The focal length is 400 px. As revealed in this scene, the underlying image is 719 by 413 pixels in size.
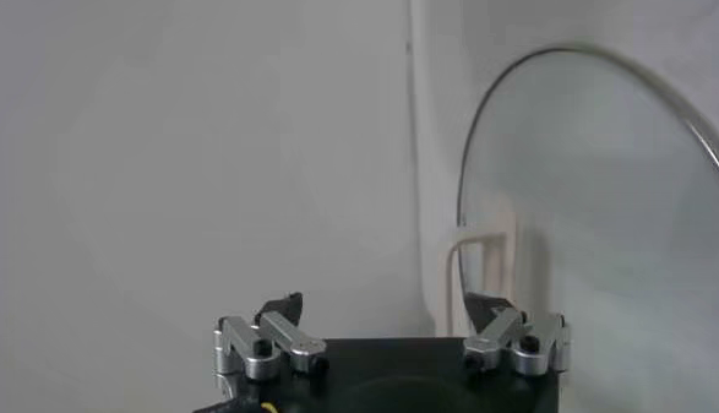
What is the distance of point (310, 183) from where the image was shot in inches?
21.75

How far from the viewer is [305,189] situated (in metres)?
0.553

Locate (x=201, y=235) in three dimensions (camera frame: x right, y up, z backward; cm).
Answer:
(-21.5, -4.0, -54.6)

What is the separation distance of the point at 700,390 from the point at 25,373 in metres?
0.728

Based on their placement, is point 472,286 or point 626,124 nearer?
point 626,124

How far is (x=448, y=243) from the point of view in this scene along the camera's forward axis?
41.6 cm

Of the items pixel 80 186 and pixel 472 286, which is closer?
pixel 472 286

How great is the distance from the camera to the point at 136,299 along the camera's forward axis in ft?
1.808

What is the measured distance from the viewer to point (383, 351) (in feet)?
0.554

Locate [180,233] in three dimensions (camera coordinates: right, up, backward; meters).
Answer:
(-0.241, -0.036, -0.542)

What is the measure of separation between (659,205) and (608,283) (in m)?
0.053

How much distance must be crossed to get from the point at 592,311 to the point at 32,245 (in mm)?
629

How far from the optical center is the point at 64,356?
0.553 metres

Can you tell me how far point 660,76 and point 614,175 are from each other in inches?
1.89

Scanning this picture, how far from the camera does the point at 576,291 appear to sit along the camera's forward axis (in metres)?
0.228

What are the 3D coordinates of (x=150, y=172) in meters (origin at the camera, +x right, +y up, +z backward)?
(-0.272, 0.044, -0.522)

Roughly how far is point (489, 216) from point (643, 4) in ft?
0.637

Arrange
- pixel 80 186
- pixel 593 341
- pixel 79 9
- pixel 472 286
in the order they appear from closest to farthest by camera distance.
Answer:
pixel 593 341
pixel 472 286
pixel 79 9
pixel 80 186

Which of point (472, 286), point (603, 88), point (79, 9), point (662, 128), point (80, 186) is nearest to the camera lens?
point (662, 128)

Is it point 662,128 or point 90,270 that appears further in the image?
point 90,270

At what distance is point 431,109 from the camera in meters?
0.469

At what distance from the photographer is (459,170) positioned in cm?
39.5

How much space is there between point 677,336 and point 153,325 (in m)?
0.589
